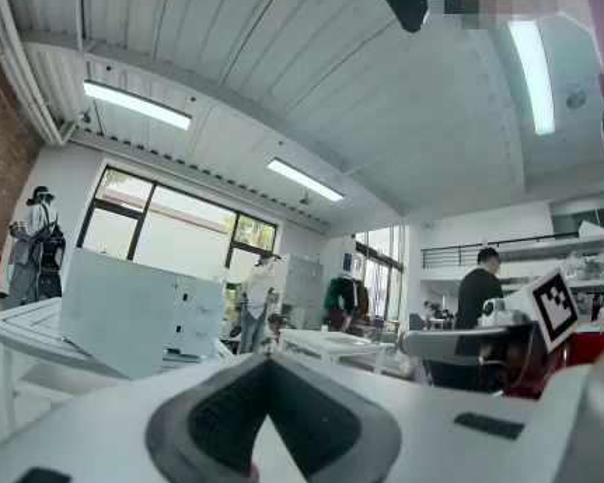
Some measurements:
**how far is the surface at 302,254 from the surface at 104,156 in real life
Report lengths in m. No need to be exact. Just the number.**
4.1

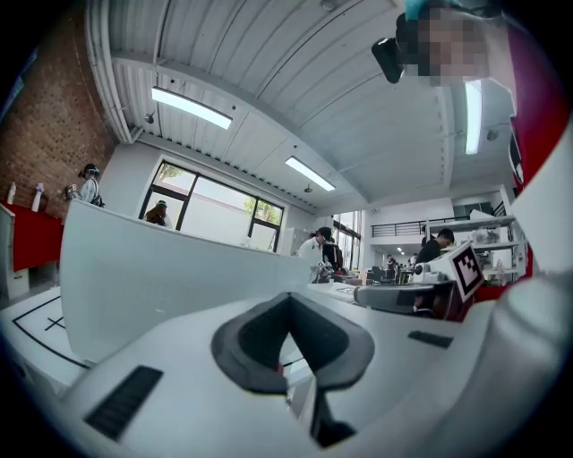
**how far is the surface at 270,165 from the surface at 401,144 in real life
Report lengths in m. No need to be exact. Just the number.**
2.5

